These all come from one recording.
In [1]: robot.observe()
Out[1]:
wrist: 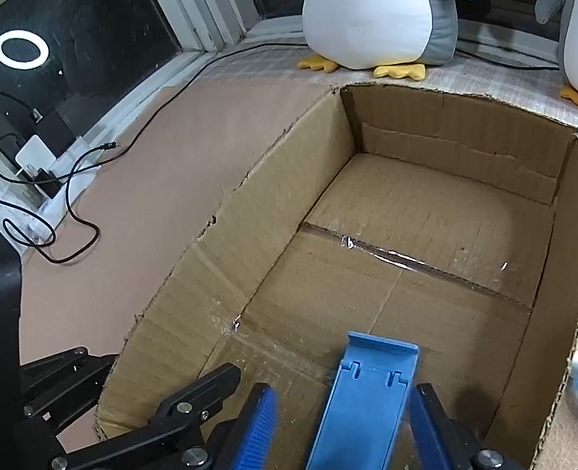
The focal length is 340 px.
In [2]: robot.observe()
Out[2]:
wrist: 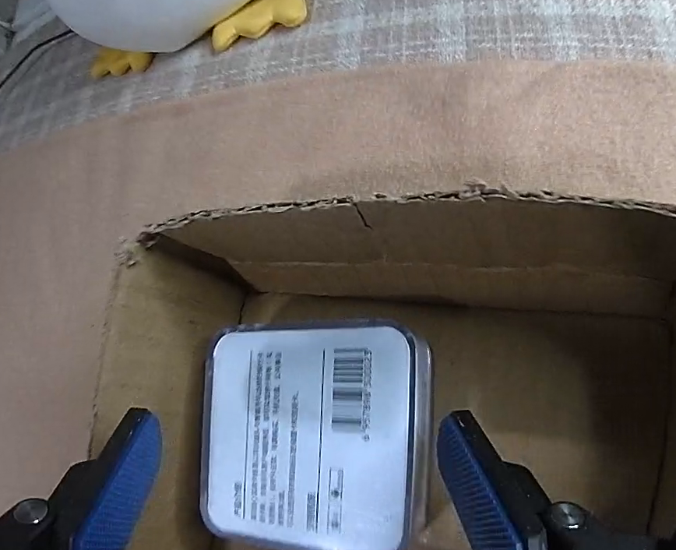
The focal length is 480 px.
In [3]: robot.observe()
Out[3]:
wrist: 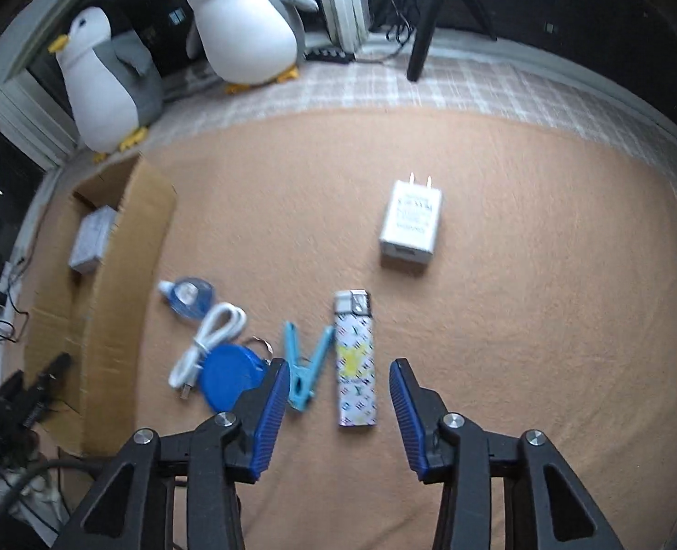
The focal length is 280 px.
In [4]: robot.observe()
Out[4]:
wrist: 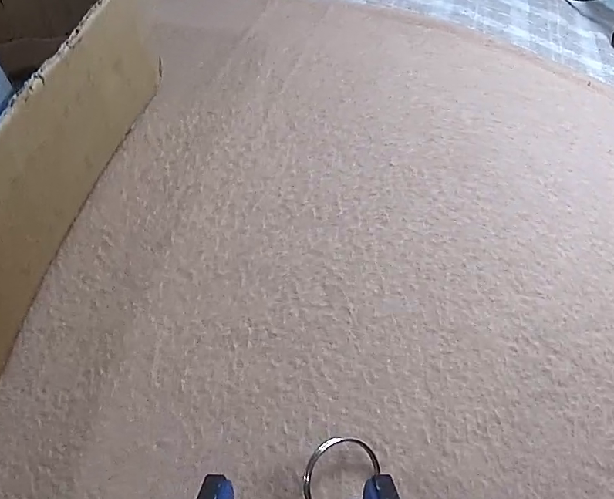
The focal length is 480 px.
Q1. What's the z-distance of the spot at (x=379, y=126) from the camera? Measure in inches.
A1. The distance between the lens and the spot at (x=379, y=126) is 7.7 inches.

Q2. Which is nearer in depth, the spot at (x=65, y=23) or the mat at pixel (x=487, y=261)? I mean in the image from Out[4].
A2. Weighing the spot at (x=65, y=23) against the mat at pixel (x=487, y=261) for camera distance, the nearer is the mat at pixel (x=487, y=261).

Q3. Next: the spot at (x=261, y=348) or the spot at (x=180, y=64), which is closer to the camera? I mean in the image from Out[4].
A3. Of the two, the spot at (x=261, y=348) and the spot at (x=180, y=64), the one nearest the camera is the spot at (x=261, y=348).

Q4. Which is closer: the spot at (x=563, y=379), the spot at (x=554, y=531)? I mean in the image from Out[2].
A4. Checking the spot at (x=563, y=379) against the spot at (x=554, y=531), the one with less depth is the spot at (x=554, y=531).

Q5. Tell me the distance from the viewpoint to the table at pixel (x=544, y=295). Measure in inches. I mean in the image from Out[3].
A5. The camera sees the table at pixel (x=544, y=295) at a depth of 6.3 inches.

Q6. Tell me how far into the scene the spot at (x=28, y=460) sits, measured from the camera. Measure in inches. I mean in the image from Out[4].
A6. Looking through the camera, the spot at (x=28, y=460) is about 5.0 inches away.

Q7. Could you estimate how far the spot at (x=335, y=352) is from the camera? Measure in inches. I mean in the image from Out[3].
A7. The camera is separated from the spot at (x=335, y=352) by 6.8 inches.

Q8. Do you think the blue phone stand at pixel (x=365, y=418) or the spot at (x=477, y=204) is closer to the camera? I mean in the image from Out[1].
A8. From the camera's viewpoint, the closer of the blue phone stand at pixel (x=365, y=418) and the spot at (x=477, y=204) is the blue phone stand at pixel (x=365, y=418).

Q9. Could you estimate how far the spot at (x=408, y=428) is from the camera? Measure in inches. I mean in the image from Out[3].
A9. Measured from the camera, the spot at (x=408, y=428) is 3.1 inches away.

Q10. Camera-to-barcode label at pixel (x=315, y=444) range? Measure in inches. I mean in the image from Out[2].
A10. The distance between the lens and the barcode label at pixel (x=315, y=444) is 5.1 inches.

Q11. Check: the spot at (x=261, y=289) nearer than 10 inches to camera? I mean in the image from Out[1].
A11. Yes.

